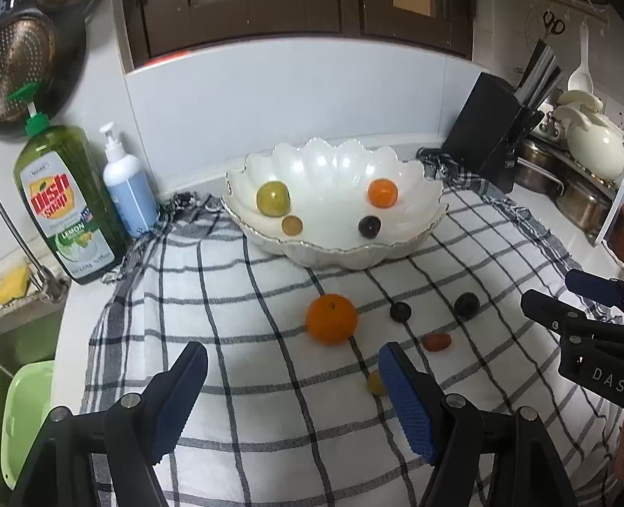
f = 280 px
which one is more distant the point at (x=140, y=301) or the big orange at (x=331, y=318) The point at (x=140, y=301)
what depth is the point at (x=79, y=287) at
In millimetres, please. 303 mm
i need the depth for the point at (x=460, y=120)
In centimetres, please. 46.5 cm
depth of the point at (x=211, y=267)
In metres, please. 0.326 m
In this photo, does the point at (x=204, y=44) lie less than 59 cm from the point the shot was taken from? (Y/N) Y
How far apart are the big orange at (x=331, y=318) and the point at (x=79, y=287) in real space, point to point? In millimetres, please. 369 mm
